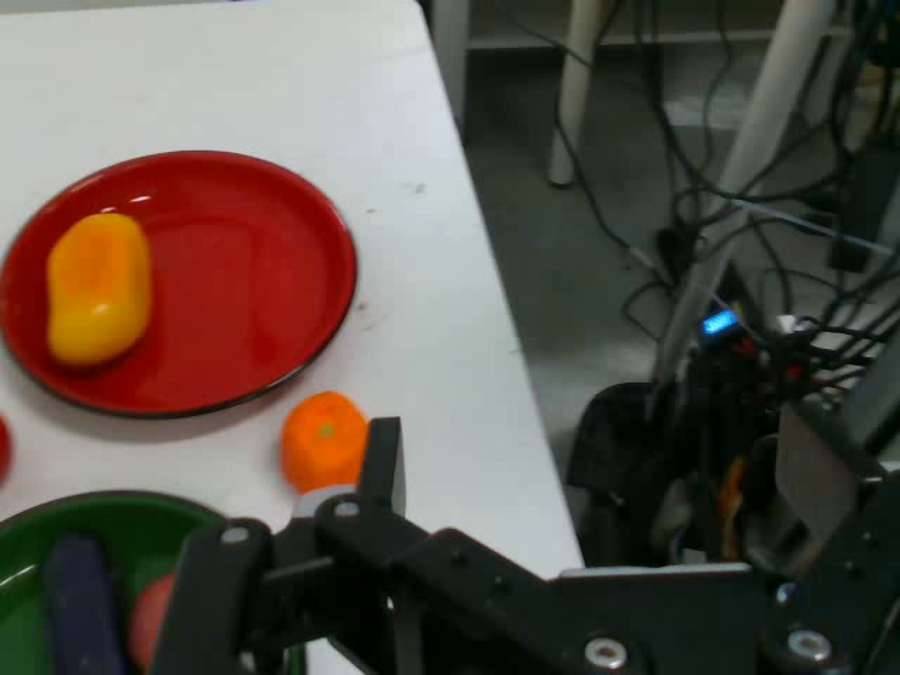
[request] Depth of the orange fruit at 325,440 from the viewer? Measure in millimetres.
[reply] about 505 mm
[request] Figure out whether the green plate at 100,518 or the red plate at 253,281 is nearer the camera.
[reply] the green plate
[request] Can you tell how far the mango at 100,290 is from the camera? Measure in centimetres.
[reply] about 55.8 cm
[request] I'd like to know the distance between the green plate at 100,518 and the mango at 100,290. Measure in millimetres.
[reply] about 152 mm
